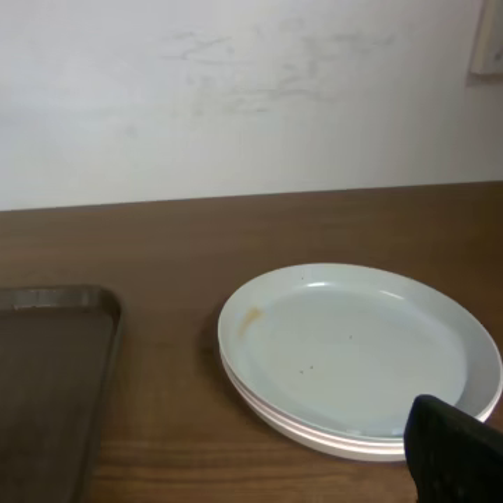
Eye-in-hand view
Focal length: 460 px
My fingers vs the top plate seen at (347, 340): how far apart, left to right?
right by 12.1 cm
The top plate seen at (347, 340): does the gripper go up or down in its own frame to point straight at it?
down
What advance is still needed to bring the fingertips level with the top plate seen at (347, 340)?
21.3 cm
